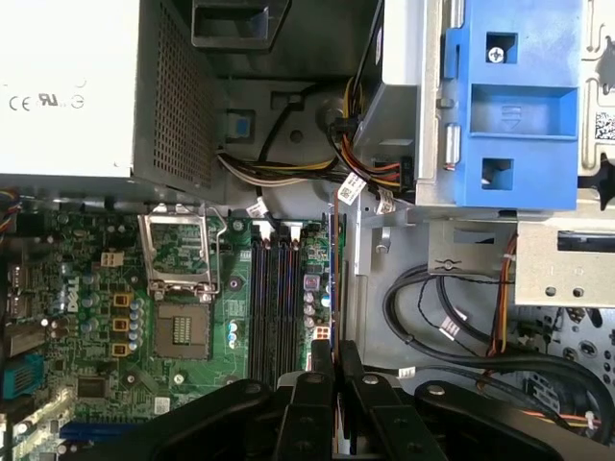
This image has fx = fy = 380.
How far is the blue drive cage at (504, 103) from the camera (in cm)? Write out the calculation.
Physical size ≈ 4.1 cm
Endpoints: (459, 102), (579, 105)
Size in pixels = √((579 - 459)² + (105 - 102)²) = 120 px
Depth = focal length · physical size / size in pixels = 380 · 4.1 / 120 = 13.0 cm
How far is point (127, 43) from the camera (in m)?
0.141
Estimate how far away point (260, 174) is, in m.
0.279
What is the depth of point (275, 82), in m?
0.294
